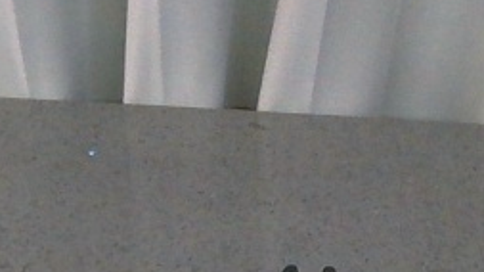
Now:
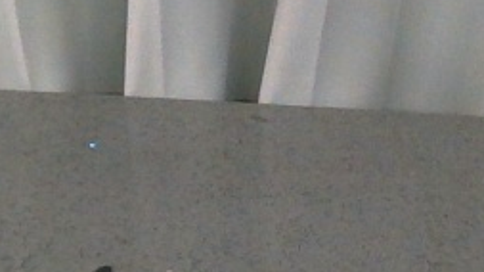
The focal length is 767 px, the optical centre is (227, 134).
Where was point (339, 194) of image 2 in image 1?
[338, 201]
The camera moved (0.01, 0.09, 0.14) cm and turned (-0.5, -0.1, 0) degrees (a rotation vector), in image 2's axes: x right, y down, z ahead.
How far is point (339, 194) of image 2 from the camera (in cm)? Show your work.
In image 1: (338, 201)
Lens distortion: small
Without the rotation = (338, 201) rotated by (0.5, 0.1, 0) degrees = (339, 194)
Disparity in x = 339 - 339 = 0 px, too small to triangulate
Depth: about 57.0 cm
